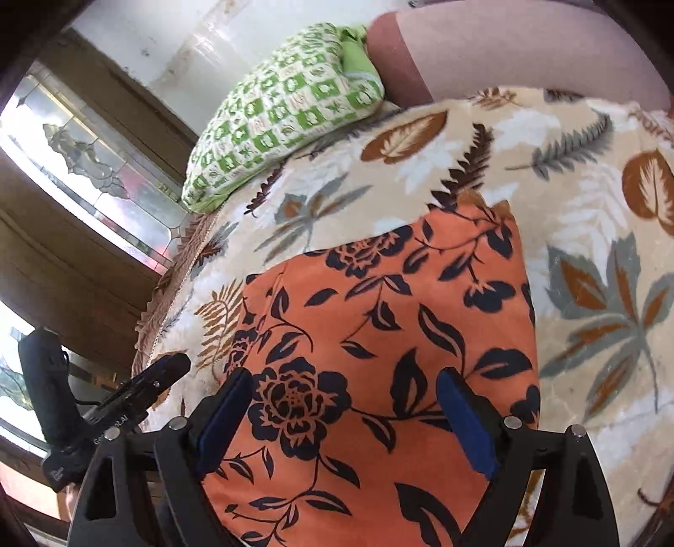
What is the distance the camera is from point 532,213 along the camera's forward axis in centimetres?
17.3

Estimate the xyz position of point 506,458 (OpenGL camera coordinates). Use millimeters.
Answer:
(48, -48, -53)

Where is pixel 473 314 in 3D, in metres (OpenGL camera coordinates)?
(0.073, -0.011, -0.128)

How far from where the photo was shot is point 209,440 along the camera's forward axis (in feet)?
0.221

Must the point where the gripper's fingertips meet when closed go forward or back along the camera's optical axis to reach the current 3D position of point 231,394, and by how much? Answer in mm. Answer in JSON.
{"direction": "back", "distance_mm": 37}

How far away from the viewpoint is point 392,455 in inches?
4.40

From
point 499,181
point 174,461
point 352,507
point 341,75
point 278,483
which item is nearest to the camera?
point 174,461

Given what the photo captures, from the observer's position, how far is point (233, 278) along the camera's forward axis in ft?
1.156

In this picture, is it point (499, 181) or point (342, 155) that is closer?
point (499, 181)

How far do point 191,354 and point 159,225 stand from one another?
0.760m

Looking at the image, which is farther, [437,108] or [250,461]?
[437,108]

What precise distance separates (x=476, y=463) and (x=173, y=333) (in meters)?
0.464

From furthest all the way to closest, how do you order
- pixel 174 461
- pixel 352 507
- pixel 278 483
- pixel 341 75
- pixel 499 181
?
pixel 341 75
pixel 499 181
pixel 278 483
pixel 352 507
pixel 174 461

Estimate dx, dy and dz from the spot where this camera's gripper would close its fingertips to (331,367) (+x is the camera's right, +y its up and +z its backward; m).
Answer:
(-0.007, -0.008, -0.025)

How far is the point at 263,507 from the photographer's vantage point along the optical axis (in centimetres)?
12.8

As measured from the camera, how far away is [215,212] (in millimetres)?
546

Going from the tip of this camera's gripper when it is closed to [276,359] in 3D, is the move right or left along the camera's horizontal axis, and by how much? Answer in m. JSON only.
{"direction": "left", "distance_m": 0.046}

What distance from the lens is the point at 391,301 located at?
0.517 ft

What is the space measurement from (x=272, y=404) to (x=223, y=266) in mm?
297

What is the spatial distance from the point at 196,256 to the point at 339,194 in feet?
1.145

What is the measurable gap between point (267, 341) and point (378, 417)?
101mm

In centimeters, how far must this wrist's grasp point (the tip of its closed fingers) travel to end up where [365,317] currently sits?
4.1

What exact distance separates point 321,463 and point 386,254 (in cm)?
14.2

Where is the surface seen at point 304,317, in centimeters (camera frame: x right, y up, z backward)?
(-2.6, -1.6, -18.2)

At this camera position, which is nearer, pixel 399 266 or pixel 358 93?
pixel 399 266

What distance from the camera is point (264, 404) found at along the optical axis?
0.164 meters

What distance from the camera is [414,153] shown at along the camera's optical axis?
29.0 cm
